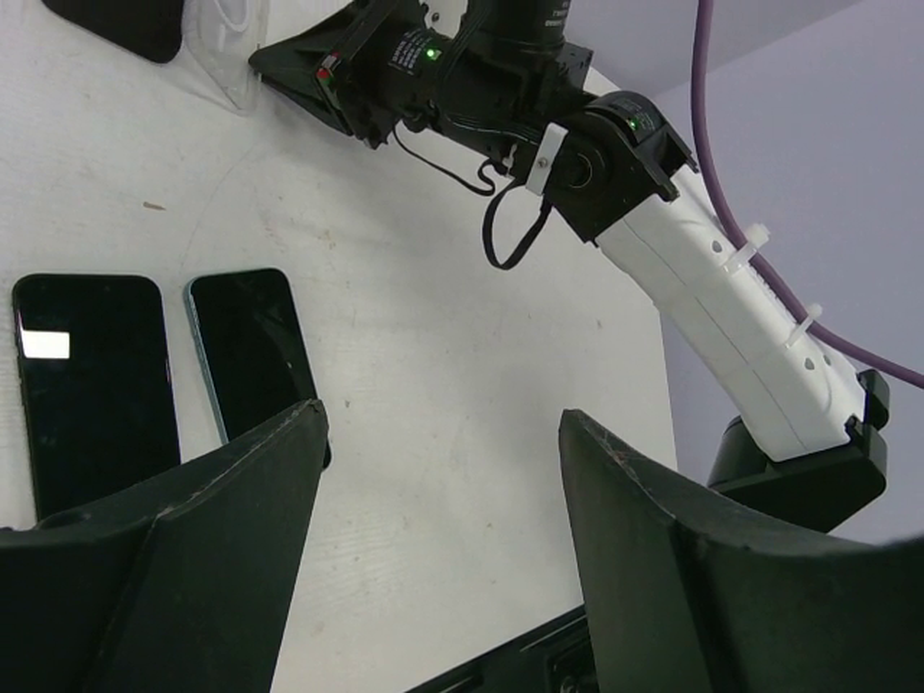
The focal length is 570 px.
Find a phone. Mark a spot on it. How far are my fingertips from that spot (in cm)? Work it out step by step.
Where the fingertips would meet: at (439, 418), depth ≈ 14.9 cm
Phone: at (241, 311), depth ≈ 37.4 cm
Forward = object depth - fingertip depth = 37.4 - 14.9 = 22.5 cm
Right of the fingertips ≈ -13.8 cm
Down from the fingertips ≈ -4.5 cm
Straight-line distance = √(forward² + right² + down²) = √(22.5² + (-13.8)² + (-4.5)²) = 26.8 cm
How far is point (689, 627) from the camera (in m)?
0.065
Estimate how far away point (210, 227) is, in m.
0.373
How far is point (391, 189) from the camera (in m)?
0.498
